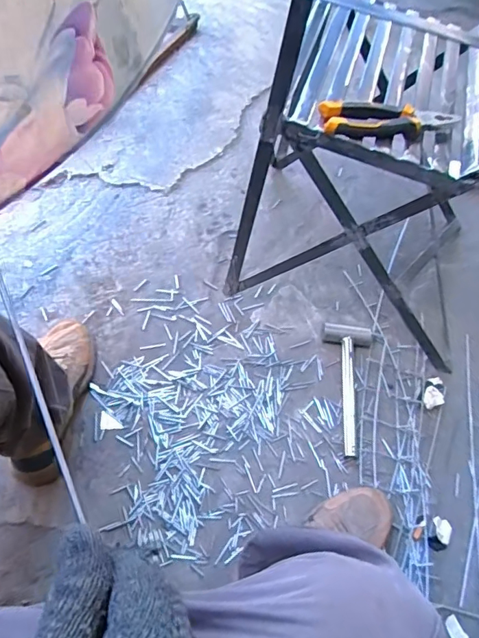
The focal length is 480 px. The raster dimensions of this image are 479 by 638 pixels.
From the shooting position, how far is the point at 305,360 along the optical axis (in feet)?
3.061

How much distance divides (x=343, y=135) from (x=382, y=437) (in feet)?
1.723

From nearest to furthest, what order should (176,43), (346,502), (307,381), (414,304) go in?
(346,502) → (307,381) → (414,304) → (176,43)

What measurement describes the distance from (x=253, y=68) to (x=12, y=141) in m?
0.853

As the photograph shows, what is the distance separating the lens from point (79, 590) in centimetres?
22.6

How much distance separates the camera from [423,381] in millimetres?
920

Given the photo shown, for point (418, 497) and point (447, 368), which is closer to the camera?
point (418, 497)

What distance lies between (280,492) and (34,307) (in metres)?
0.585

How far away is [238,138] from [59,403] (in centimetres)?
85.9

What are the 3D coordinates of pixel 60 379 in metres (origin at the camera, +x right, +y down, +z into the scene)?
(-0.265, 0.089, 0.709)

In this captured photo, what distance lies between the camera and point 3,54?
681mm

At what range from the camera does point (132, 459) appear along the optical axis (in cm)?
80.8

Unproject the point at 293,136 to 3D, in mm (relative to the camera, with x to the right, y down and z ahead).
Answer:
(74, -251, 659)

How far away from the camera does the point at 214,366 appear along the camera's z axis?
911 millimetres

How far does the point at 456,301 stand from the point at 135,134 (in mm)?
878

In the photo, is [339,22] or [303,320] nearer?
[339,22]

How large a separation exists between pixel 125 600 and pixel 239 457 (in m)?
0.610

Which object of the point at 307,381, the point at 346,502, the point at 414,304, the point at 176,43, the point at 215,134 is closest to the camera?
the point at 346,502

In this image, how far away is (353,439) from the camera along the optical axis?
2.816 feet

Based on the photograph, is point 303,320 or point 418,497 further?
point 303,320

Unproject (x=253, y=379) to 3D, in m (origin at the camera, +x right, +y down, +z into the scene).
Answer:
(0.026, 0.114, 0.903)

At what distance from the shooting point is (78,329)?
0.881 metres

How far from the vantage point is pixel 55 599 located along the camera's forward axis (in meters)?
0.226
